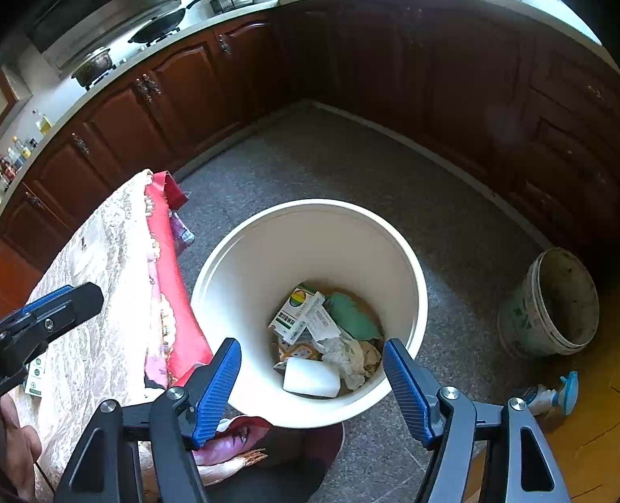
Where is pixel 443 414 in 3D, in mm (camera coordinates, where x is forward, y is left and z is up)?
(62, -45, -53)

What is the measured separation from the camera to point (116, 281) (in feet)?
0.66

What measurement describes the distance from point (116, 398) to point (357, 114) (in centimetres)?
140.0

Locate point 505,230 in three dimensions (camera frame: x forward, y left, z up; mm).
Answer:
(718, -718, 100)

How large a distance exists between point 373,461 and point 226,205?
1.10m

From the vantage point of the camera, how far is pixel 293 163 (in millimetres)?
1132

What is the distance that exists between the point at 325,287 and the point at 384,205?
536mm

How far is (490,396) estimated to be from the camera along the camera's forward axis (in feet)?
1.52

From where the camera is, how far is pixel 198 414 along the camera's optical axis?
0.06 meters

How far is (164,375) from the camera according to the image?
0.14m

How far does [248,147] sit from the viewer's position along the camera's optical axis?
131.7 centimetres

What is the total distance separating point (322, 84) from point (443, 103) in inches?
29.53

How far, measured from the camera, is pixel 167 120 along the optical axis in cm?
100.9

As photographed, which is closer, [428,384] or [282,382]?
[428,384]

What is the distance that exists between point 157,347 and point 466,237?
88.8 centimetres

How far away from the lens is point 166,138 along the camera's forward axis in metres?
1.07

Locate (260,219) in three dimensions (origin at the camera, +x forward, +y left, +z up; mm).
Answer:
(332, 66, 43)

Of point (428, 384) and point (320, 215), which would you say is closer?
point (428, 384)

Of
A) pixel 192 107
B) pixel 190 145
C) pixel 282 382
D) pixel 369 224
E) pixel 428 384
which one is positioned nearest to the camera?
pixel 428 384

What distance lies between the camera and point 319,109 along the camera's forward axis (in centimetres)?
141.6

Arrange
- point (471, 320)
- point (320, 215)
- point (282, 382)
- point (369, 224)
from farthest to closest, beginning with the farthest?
point (471, 320), point (282, 382), point (320, 215), point (369, 224)

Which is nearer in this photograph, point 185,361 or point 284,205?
point 185,361

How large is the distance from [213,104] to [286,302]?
1210 millimetres
